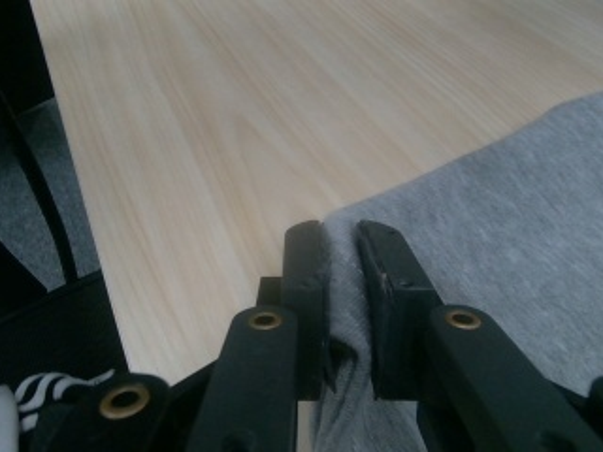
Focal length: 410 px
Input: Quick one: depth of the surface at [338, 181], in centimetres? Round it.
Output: 14cm.
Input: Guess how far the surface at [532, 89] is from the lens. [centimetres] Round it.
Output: 15cm.
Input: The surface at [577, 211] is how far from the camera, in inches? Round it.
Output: 4in.
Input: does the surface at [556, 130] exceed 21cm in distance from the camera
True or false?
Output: False.
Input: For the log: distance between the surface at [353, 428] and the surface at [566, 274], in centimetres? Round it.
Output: 6cm.
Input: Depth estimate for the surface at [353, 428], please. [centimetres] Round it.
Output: 8cm.
